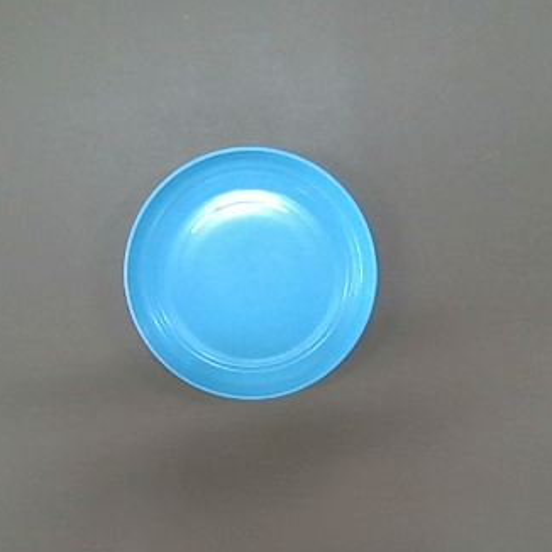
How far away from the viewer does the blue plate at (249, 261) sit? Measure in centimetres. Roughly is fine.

I'd estimate 53 cm.

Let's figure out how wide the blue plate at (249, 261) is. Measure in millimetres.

197 mm

